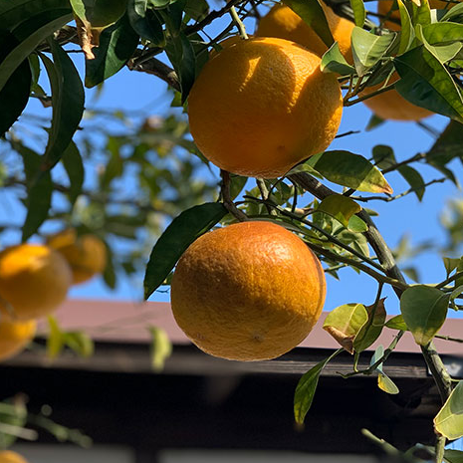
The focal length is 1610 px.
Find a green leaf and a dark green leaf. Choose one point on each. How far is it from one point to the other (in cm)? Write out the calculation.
Green leaf: at (62, 105), depth ≈ 88.7 cm
Dark green leaf: at (178, 241), depth ≈ 94.1 cm
Gap across the image ≈ 9.6 cm
Depth gap = 94.1 - 88.7 = 5.4 cm
Total distance = √(gap across the image² + depth gap²) = √(9.6² + 5.4²) = 11.0 cm
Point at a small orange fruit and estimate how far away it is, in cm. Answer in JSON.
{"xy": [248, 291], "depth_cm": 87.8}
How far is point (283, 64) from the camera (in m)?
0.872
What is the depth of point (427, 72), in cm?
86.0
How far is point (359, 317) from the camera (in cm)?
92.6
